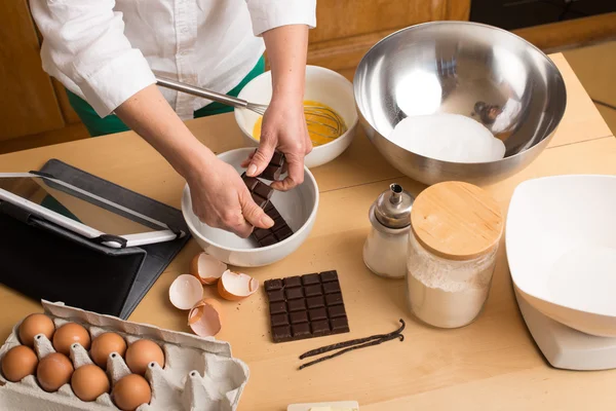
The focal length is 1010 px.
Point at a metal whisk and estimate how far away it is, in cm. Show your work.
Location: (310, 112)
Edge pixels: (156, 81), (345, 126)
Span in the image = √((345 - 156)² + (126 - 81)²) = 194 px
True span ≈ 28.4 cm
Distance = focal length × true span / span in the image = 1010 × 28.4 / 194 = 147.9 cm
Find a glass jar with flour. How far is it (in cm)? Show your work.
Location: (452, 253)
Edge pixels: (441, 327), (461, 182)
Span in the image = √((461 - 441)² + (327 - 182)²) = 146 px
True span ≈ 17.2 cm
Distance = focal length × true span / span in the image = 1010 × 17.2 / 146 = 119.0 cm
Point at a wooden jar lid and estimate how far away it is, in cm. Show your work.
Location: (456, 221)
Edge pixels: (411, 211), (502, 230)
Span in the image = √((502 - 411)² + (230 - 211)²) = 93 px
True span ≈ 10.9 cm
Distance = focal length × true span / span in the image = 1010 × 10.9 / 93 = 118.4 cm
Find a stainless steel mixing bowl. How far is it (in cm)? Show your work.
Location: (462, 89)
Edge pixels: (353, 81), (563, 106)
Span in the image = √((563 - 353)² + (106 - 81)²) = 211 px
True span ≈ 30.4 cm
Distance = focal length × true span / span in the image = 1010 × 30.4 / 211 = 145.5 cm
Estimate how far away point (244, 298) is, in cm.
129.9
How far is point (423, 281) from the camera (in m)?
1.210
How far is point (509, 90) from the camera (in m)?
1.443
